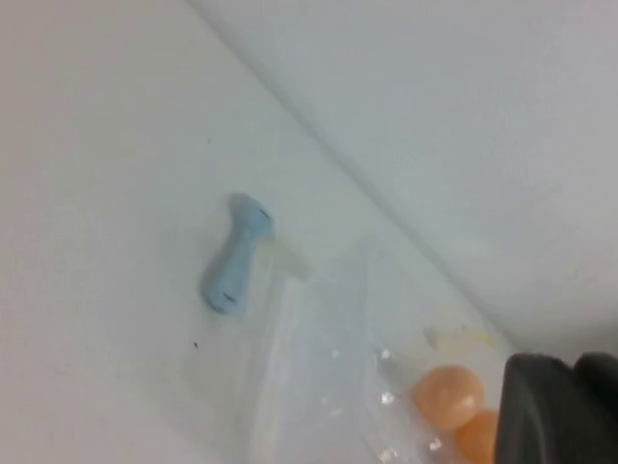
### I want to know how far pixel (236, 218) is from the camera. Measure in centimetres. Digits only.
52

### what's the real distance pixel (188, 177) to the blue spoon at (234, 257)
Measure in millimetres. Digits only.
72

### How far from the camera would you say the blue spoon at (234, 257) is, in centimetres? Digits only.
46

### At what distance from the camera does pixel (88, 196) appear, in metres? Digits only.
0.39

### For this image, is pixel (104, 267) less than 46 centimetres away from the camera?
yes

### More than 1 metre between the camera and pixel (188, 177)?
no

